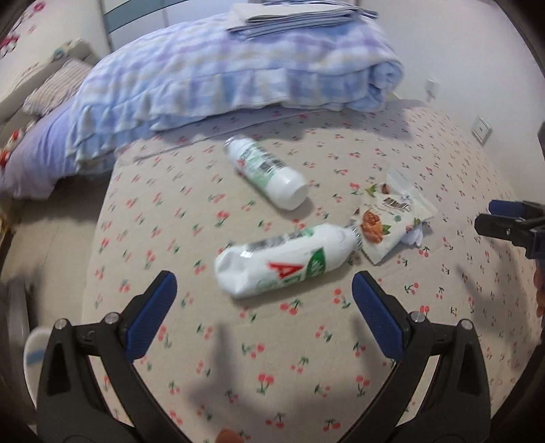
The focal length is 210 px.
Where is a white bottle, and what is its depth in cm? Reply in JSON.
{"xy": [284, 186], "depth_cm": 18.7}
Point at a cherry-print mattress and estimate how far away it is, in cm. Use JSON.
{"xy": [290, 363], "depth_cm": 12.7}
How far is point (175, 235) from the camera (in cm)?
19.8
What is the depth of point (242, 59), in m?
0.232
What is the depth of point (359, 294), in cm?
9.9
